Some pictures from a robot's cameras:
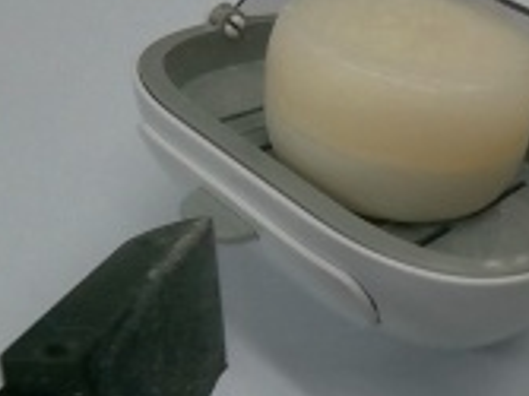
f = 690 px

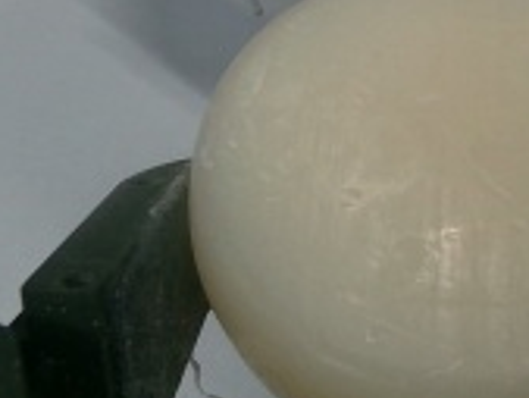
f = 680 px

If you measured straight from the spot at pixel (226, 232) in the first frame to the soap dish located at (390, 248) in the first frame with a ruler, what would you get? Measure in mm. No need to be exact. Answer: Roughly 43mm
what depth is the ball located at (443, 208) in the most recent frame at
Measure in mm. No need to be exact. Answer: Roughly 73mm
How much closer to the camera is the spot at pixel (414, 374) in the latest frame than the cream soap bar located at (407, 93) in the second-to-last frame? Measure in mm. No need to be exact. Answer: 74mm
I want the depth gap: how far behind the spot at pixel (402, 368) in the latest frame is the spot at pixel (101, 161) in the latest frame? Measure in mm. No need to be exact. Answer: Roughly 152mm
